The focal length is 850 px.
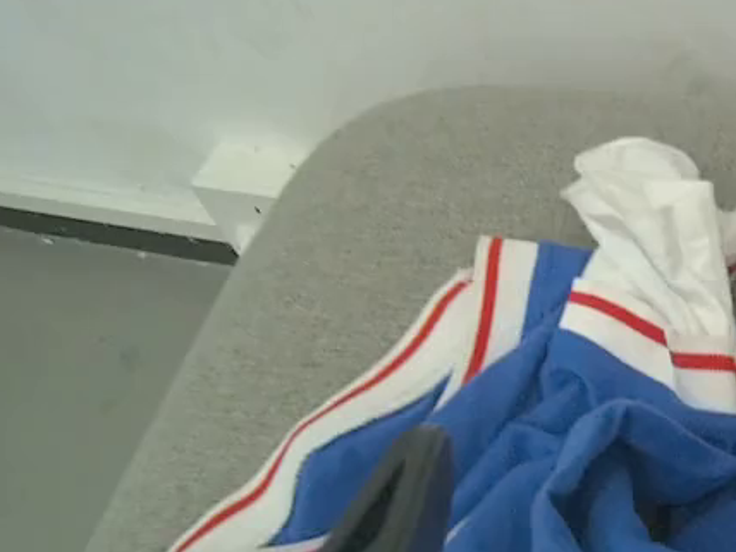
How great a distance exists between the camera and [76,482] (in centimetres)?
84.0

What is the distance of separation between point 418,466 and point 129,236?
93.8cm

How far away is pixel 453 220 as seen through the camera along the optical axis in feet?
1.174

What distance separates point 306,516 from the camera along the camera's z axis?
0.274 meters

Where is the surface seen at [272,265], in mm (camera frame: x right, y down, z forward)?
(-38, -3, 391)

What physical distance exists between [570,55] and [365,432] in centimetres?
32.3

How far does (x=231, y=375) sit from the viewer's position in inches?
14.00

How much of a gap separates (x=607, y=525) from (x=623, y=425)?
2.5 centimetres

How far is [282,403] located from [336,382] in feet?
0.068

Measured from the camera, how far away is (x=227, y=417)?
33.9cm

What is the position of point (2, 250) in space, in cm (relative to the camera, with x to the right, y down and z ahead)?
(-36.9, -2.4, 105.3)

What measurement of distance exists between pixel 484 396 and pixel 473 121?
180 mm

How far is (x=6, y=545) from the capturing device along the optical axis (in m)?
0.824

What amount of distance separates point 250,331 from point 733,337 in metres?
0.204

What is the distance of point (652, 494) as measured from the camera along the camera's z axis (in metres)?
0.205

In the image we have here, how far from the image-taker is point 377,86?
24.71 inches

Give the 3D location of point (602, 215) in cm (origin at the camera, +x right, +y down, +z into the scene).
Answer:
(7.0, -1.9, 25.9)

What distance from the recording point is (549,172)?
0.358 m
